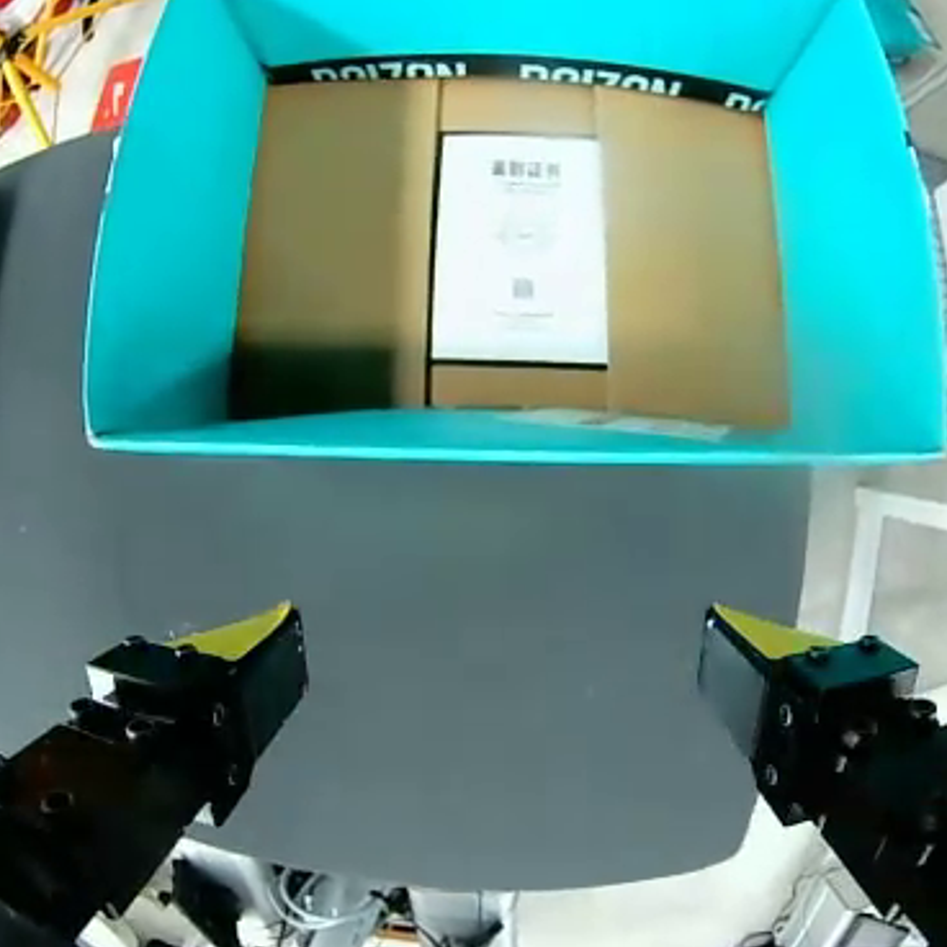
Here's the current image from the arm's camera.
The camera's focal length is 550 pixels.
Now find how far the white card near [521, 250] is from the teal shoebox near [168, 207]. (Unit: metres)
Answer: Approximately 0.224 m.
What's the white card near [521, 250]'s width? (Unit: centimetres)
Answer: It's about 11.5 cm across.
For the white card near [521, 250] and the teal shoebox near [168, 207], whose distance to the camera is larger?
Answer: The white card, it's more distant.
